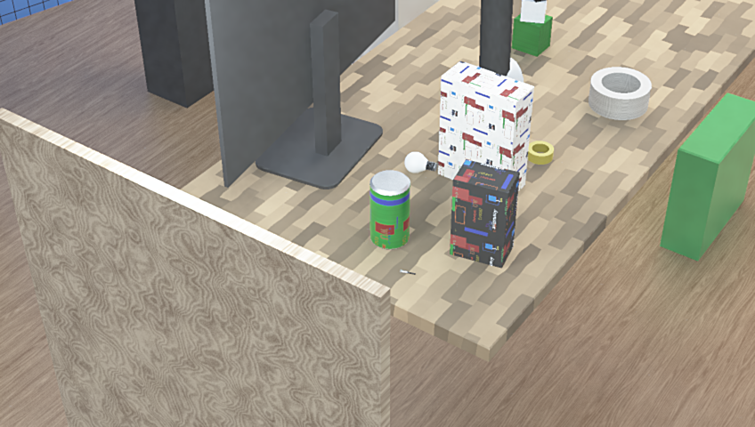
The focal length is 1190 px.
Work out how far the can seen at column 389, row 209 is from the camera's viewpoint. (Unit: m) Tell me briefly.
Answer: Estimated at 1.92 metres.
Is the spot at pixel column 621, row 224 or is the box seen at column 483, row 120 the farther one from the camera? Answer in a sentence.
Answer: The spot at pixel column 621, row 224 sits farther back.
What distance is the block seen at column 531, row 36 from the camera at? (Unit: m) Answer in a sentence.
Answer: Its depth is about 2.45 metres.
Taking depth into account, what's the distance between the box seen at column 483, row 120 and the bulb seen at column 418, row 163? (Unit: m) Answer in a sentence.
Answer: They're about 0.17 metres apart.
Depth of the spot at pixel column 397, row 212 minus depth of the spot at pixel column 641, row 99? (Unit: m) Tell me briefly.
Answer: Approximately -0.33 metres.
